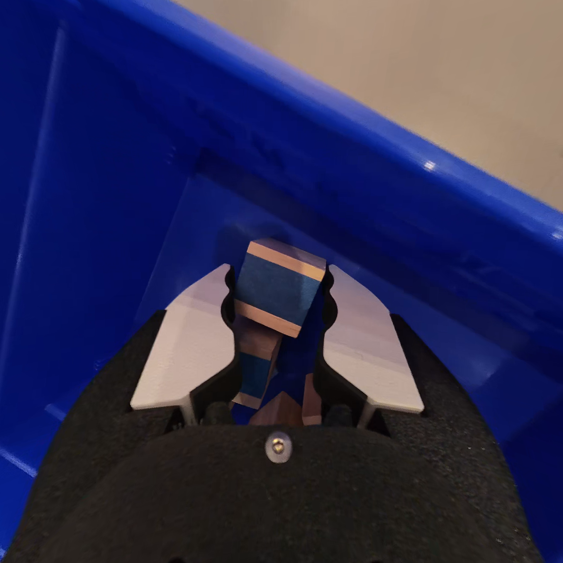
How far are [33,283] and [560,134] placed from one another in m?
0.252

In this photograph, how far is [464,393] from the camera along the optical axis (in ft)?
0.214

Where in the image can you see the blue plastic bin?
[128,170]

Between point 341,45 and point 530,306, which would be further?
point 341,45

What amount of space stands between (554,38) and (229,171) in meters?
0.164

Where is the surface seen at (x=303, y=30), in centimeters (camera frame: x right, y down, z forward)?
(1.1, -13.0, 12.3)

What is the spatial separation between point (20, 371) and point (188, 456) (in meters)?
0.139

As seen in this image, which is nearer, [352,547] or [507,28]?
[352,547]

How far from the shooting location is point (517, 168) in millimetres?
119

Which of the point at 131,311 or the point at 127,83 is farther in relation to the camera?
the point at 131,311

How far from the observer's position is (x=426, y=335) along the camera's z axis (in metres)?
0.146

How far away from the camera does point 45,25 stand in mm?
67

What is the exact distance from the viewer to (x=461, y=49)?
4.43 inches

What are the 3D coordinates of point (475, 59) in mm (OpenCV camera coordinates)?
(92, -106, 112)

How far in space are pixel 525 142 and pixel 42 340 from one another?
0.264 metres

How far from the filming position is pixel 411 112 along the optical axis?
0.122 m

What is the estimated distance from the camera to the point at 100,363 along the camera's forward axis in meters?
0.175

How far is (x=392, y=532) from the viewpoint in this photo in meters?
0.039
